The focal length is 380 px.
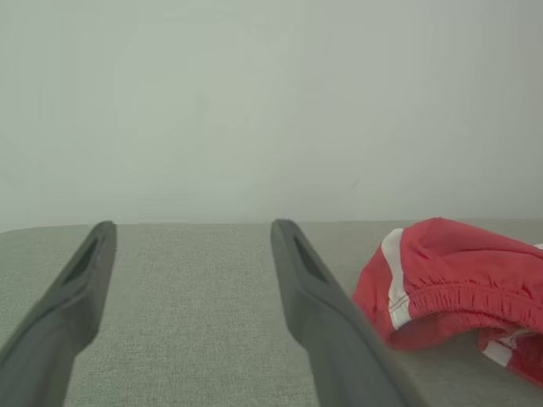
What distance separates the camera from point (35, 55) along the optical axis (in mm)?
509

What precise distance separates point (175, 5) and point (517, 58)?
54.2 centimetres

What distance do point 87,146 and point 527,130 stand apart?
0.74 metres

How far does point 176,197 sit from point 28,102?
0.28 m

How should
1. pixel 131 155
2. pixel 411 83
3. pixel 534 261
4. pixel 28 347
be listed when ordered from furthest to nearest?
pixel 411 83 → pixel 131 155 → pixel 534 261 → pixel 28 347

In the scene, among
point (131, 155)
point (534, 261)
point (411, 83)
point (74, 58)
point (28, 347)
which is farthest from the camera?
point (411, 83)

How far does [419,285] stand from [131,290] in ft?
0.77

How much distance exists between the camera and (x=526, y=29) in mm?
674

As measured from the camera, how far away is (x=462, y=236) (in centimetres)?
30.3

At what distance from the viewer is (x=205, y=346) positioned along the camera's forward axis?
28.1 centimetres

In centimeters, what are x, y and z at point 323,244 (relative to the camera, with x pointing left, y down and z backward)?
(-5.8, 4.7, -45.9)

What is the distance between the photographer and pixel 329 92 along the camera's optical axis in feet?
2.08

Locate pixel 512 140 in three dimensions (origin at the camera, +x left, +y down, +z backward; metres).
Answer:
(-0.404, -0.106, -0.738)

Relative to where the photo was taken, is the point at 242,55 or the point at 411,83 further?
the point at 411,83

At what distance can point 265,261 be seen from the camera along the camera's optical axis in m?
0.40

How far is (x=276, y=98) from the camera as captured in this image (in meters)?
0.62

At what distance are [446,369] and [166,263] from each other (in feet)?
0.84

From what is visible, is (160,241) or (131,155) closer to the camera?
(160,241)

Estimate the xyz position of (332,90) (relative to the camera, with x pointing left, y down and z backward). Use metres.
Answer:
(-0.092, -0.177, -0.634)

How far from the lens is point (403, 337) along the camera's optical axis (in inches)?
11.81

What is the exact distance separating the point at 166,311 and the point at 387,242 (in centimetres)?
19.0

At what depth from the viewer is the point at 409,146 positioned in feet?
2.29

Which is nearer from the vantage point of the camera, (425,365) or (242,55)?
(425,365)
